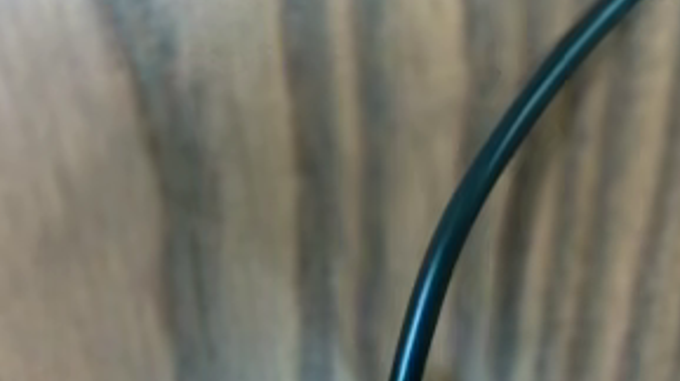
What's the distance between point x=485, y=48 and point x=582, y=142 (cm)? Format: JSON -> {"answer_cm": 1.7}
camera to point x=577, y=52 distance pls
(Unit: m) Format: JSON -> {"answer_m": 0.087}
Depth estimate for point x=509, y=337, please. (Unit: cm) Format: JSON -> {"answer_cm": 10.2}
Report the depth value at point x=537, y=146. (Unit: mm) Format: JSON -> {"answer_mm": 93}
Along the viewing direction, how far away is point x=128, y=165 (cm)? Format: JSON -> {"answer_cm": 10.0}
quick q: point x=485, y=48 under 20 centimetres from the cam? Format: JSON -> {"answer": true}
